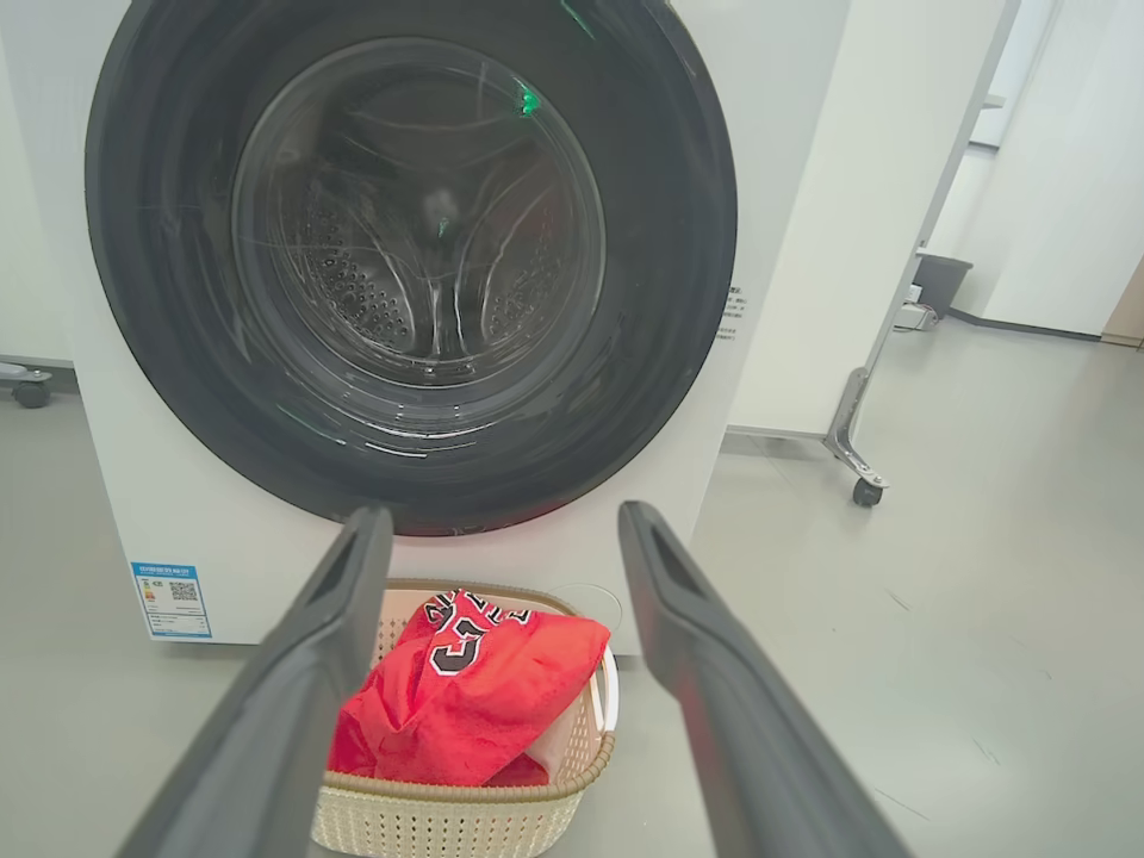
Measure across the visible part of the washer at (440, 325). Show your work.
Actual span ≈ 58.3 cm
Opposite edges: (72, 325), (750, 325)
Span in pixels = 750 − 72 = 678 px
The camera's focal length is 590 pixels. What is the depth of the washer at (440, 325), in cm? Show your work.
Depth = focal length × actual span / span in pixels = 590 × 58.3 / 678 = 50.7 cm
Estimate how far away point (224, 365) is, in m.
0.477
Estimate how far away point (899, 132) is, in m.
0.977
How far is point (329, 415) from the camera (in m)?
0.512
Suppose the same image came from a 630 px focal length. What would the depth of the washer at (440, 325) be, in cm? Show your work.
Depth = focal length × actual span / span in pixels = 630 × 58.3 / 678 = 54.2 cm
